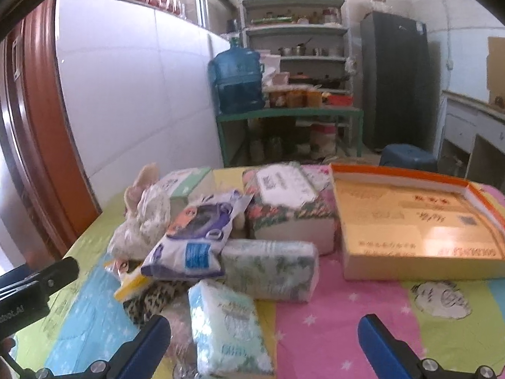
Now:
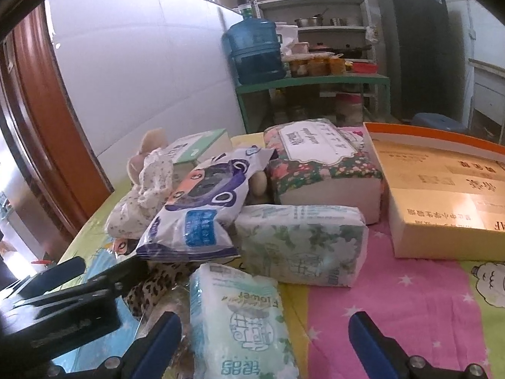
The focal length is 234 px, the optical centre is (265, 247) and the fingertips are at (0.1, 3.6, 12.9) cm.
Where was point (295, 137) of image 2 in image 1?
[269, 181]
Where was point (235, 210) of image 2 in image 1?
[222, 244]
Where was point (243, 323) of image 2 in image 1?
[233, 322]
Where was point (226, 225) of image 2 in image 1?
[216, 254]
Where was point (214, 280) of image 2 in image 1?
[211, 291]
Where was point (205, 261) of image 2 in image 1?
[199, 279]
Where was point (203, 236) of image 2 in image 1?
[200, 262]
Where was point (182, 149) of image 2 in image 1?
[174, 184]
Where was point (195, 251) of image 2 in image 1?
[192, 273]
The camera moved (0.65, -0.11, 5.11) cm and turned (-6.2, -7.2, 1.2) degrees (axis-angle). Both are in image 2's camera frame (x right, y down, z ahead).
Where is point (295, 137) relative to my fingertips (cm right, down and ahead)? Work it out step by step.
In image 1: (269, 181)
Lens distortion: too large to triangulate
Depth ≈ 20.2 cm
Right of the camera ≈ 2.8 cm
Down from the camera ≈ -10.5 cm
From the fingertips = (right, down, depth) - fingertips = (2.8, -10.5, 20.2) - (0.1, 3.6, 12.9) = (2.7, -14.1, 7.3) cm
Between the fingers? no
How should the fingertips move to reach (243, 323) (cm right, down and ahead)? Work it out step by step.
In image 1: (233, 322)
Lens distortion: small
Without the rotation = (233, 322) rotated by (6.2, 7.2, -1.2) degrees = (264, 295)
Parallax in y = 295 - 323 = -28 px
Pixels from centre = 295 - 247 = 48 px
Depth = (focal length · move down - pixels from centre · move ahead) / parallax = (234 · (-0.11) - 48 · 5.11) / (-28) = (-25.74 - 245.28) / (-28) = -271.02 / (-28) = 9.7 cm
Right of the camera ≈ -0.9 cm
Down from the camera ≈ 3.3 cm
From the fingertips = (right, down, depth) - fingertips = (-0.9, 3.3, 9.7) - (0.1, 3.6, 12.9) = (-1.0, -0.3, -3.2) cm
Between the fingers? maybe
